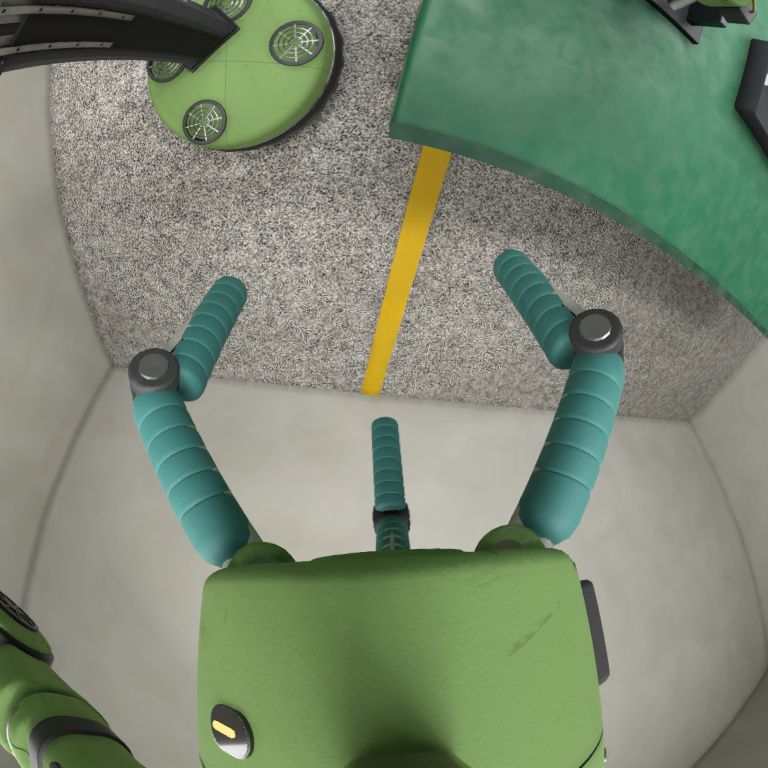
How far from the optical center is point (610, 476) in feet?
5.725

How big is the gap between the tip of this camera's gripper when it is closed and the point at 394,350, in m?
1.468

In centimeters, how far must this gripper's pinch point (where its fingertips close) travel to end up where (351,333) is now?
139.3

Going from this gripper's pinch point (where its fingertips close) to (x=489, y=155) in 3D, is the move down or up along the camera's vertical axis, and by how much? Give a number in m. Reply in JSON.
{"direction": "up", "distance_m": 0.252}

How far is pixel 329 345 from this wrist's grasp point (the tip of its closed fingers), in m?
1.446

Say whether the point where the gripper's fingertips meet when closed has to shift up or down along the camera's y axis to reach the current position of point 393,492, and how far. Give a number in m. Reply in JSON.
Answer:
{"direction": "down", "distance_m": 0.067}

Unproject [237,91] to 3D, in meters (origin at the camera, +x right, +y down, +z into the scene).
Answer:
(-0.379, -0.756, 0.551)

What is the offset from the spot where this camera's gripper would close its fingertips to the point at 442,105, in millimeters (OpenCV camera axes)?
(69, -291, 142)

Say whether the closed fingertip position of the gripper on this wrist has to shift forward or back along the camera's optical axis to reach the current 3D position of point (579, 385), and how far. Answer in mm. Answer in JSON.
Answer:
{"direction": "back", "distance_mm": 67}

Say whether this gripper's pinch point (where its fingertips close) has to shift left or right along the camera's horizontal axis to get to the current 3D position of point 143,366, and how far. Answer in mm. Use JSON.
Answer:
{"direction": "left", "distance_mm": 54}

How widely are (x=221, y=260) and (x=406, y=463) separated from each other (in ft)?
4.070

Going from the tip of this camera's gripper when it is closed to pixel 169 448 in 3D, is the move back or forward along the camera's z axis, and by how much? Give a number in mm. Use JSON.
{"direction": "back", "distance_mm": 70}

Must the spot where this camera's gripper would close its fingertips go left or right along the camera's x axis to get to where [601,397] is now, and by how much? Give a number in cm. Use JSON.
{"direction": "right", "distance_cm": 4.9}

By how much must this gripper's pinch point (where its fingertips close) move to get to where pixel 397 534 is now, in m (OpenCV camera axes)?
(0.009, 0.078, -0.008)

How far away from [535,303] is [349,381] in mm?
1668

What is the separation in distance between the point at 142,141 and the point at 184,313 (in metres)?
0.815

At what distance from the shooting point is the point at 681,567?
1.308 metres

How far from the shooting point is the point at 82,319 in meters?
1.170

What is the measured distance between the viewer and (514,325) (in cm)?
149.8

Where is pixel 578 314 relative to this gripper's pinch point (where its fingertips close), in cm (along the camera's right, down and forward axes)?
(5.1, 0.2, -5.9)
